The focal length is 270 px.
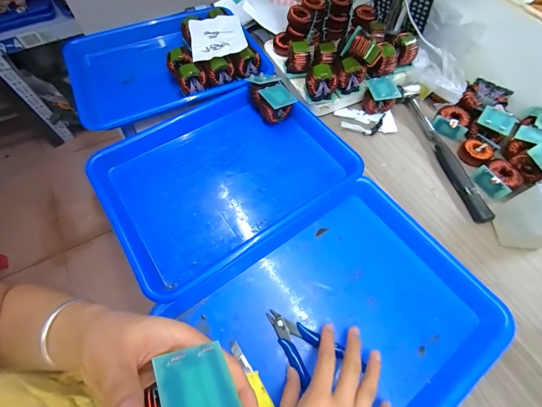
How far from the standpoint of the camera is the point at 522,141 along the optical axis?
1.333 feet

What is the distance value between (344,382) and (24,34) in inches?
58.22

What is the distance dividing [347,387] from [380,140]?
35.9 centimetres

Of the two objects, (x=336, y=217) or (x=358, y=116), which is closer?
(x=336, y=217)

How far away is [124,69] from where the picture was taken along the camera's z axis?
0.594 metres

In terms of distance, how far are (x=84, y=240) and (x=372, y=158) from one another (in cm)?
120.4

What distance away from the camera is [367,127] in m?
0.462

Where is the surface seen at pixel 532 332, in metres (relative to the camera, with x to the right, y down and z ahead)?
(0.305, 0.151, 0.315)

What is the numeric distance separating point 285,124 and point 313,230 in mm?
198

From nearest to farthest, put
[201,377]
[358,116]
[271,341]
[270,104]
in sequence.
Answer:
[201,377], [271,341], [270,104], [358,116]

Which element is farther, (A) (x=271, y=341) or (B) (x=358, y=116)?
(B) (x=358, y=116)

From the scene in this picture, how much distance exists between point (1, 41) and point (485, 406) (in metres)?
1.625

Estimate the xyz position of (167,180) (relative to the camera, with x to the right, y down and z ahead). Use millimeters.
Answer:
(-154, -33, 398)

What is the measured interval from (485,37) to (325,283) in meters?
0.497

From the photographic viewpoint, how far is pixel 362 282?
33.6cm

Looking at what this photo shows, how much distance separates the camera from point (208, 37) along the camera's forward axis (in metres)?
0.483

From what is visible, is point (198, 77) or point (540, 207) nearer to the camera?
point (540, 207)

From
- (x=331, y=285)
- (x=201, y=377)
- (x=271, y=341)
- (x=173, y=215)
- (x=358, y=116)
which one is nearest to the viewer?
(x=201, y=377)

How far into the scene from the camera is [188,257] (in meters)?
0.340

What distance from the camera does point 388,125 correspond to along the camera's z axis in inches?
18.10

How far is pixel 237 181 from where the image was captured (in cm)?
40.2

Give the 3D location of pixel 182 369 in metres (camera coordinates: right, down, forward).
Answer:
(-0.049, 0.091, 0.148)

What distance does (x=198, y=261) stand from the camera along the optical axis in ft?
1.105
